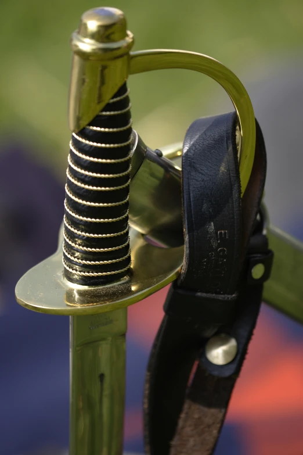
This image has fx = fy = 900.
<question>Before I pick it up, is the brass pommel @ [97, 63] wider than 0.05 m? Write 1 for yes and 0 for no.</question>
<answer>0</answer>
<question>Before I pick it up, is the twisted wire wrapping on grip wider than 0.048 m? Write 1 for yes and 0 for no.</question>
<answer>0</answer>
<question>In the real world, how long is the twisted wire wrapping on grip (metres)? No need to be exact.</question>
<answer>0.10</answer>
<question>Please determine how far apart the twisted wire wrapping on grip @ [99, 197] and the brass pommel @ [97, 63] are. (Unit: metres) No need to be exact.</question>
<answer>0.07</answer>
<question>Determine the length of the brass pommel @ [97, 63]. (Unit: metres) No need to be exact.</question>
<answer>0.06</answer>
